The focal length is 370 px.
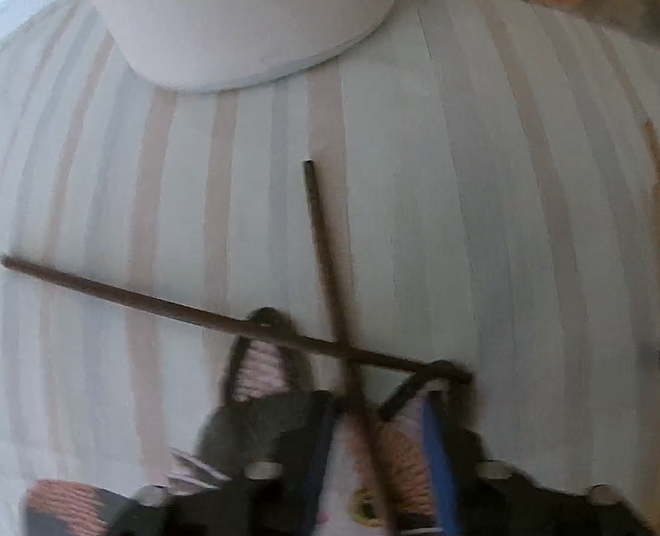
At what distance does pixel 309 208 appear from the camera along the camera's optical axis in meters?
0.136

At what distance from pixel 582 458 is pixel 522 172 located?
0.126 meters

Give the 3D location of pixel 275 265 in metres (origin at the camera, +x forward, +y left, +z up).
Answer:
(0.133, 0.020, 0.001)

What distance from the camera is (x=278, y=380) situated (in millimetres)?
122

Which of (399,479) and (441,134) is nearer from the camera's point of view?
(399,479)

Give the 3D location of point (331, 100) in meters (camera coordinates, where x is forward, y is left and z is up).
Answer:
(0.146, 0.001, 0.072)

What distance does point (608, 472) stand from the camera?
107 millimetres

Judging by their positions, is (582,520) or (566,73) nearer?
(582,520)

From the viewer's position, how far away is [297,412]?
0.116m

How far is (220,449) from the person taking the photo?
0.114 m

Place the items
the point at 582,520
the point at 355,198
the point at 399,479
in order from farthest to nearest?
the point at 355,198 > the point at 399,479 > the point at 582,520

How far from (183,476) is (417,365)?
0.099m

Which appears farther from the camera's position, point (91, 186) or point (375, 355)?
point (91, 186)

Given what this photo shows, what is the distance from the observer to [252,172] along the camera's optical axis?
5.55 inches

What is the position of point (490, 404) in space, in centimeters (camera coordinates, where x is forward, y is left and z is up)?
(11.9, -5.9, -5.0)

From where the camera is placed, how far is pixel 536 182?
136 mm

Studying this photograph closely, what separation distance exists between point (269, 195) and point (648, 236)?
0.569 feet

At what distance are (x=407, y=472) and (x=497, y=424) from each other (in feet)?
0.127

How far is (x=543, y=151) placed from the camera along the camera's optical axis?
139 millimetres

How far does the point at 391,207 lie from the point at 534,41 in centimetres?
14.1

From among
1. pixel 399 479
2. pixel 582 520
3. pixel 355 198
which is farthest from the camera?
pixel 355 198

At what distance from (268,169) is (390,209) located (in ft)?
0.165

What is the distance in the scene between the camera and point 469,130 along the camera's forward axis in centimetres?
14.1
